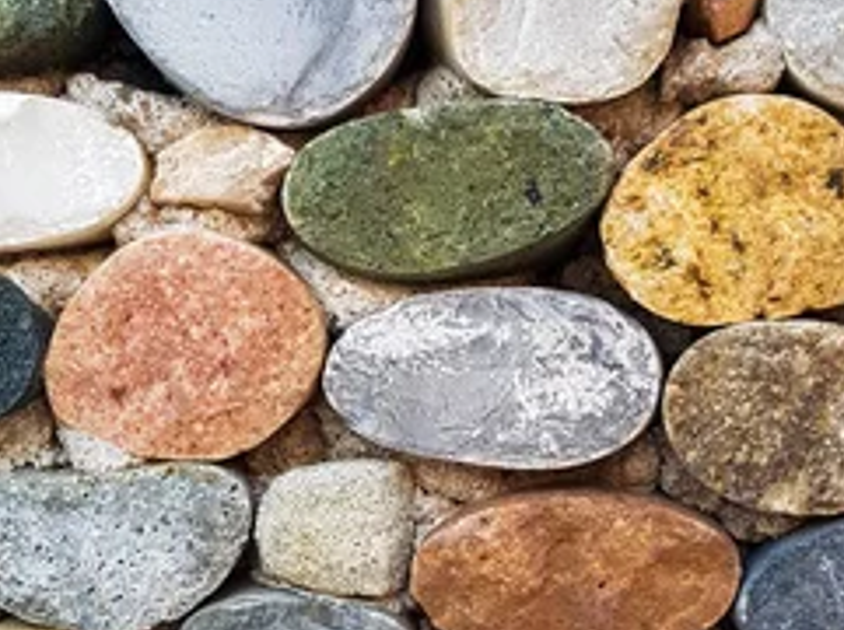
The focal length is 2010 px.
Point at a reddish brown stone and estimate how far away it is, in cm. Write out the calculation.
Pixel: (576, 582)
Endpoints: (414, 586), (737, 579)
Size in the image = √((737 - 414)² + (586 - 579)²) = 323 px
True size ≈ 16.0 cm
Depth = focal length · true size / size in the image = 2010 · 16.0 / 323 = 99.6 cm
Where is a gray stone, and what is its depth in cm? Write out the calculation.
Pixel: (499, 376)
Endpoints: (327, 372), (660, 379)
Size in the image = √((660 - 327)² + (379 - 372)²) = 333 px
True size ≈ 16.3 cm
Depth = focal length · true size / size in the image = 2010 · 16.3 / 333 = 98.4 cm
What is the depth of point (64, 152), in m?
0.99
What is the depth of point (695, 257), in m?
0.98
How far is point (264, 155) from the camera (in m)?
0.99
